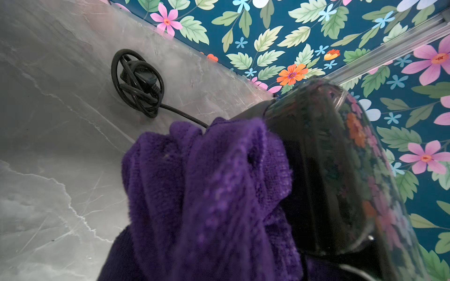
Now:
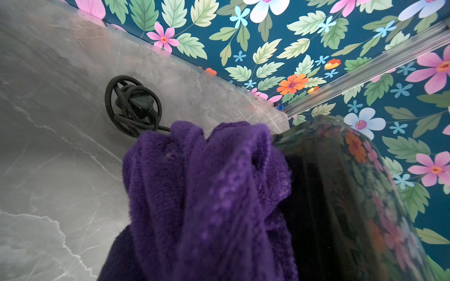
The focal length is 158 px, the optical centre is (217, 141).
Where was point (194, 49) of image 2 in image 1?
[196, 33]
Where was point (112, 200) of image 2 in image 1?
[115, 170]
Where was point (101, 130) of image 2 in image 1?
[105, 103]
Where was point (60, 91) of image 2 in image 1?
[66, 62]
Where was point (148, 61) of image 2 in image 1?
[151, 42]
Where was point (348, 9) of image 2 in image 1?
out of view
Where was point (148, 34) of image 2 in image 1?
[152, 15]
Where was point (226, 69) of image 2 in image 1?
[228, 55]
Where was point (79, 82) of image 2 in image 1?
[84, 56]
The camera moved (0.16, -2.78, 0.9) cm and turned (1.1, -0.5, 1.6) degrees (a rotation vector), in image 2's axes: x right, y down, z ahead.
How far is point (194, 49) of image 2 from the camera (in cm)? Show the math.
Match in image 1: (196, 33)
Lens distortion: small, but non-square pixels can throw off triangulation
Estimated depth ≈ 35.0 cm
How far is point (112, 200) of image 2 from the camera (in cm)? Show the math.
Match in image 1: (115, 170)
Lens distortion: small
Without the rotation = (115, 170) rotated by (-1.1, 0.5, -1.6) degrees = (117, 176)
Parallax in y = 176 − 200 = -24 px
Pixels from centre = 176 − 141 = 35 px
Depth = (focal length × move down − pixels from centre × move ahead) / parallax = (158 × (-2.78) − 35 × 0.9) / (-24) = (-439.24 − 31.5) / (-24) = -470.74 / (-24) = 19.6 cm
